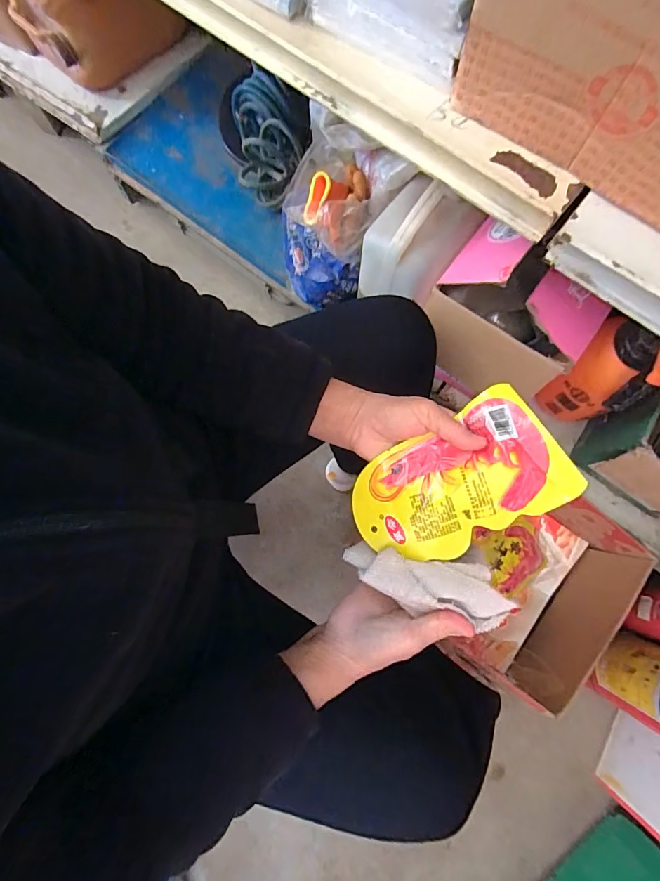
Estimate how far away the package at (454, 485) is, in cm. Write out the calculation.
Opposite edges: (365, 543), (549, 432)
Actual size ~ 17.9 cm
Apparent size = sqrt((549 - 365)**2 + (543 - 432)**2) = 215 px
Focal length ~ 420 px
Depth = focal length * actual size / apparent size = 420 * 17.9 / 215 = 35.0 cm
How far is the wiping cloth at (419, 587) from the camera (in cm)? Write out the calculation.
Opposite edges: (343, 556), (516, 604)
Actual size ~ 15.1 cm
Apparent size = sqrt((516 - 343)**2 + (604 - 556)**2) = 180 px
Depth = focal length * actual size / apparent size = 420 * 15.1 / 180 = 35.2 cm
